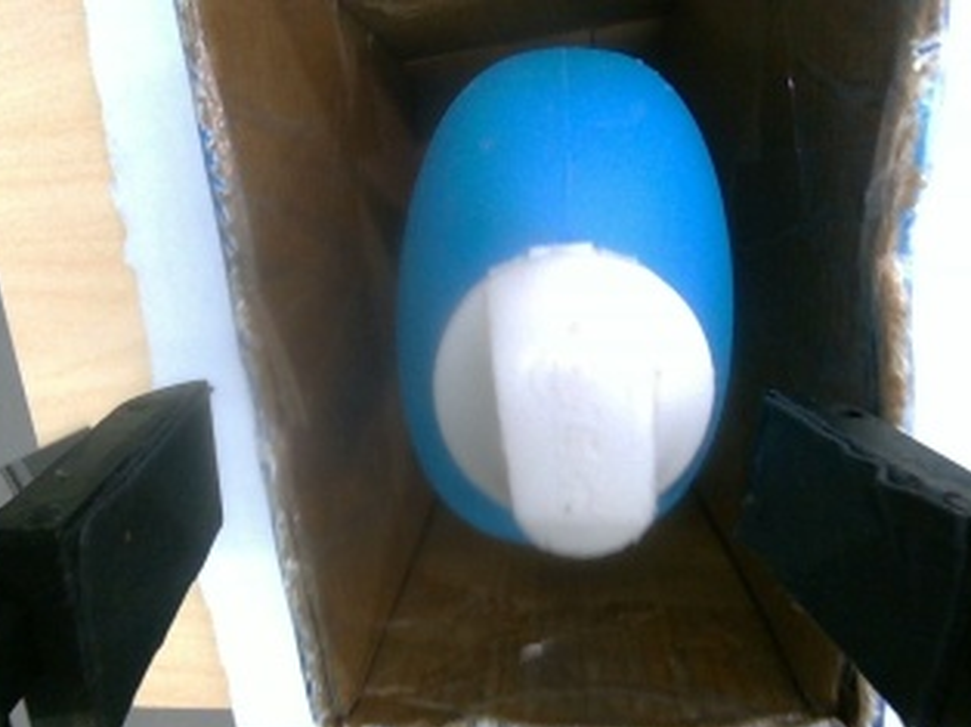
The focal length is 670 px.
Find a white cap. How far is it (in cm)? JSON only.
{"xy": [573, 363], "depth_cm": 7.0}
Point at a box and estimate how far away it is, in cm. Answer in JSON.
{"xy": [471, 638], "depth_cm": 15.5}
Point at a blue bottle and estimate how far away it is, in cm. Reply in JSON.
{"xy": [564, 279], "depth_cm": 7.4}
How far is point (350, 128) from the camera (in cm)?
17.0
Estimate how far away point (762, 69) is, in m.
0.136
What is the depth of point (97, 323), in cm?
32.0
